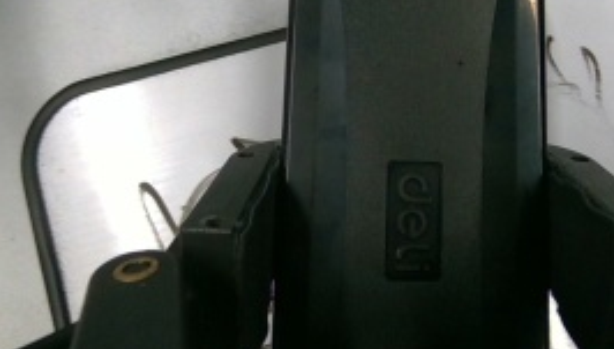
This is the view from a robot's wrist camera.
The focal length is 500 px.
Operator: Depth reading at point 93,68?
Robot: 0.128 meters
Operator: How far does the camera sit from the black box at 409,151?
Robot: 0.080 meters
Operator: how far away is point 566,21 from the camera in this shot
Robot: 0.122 meters
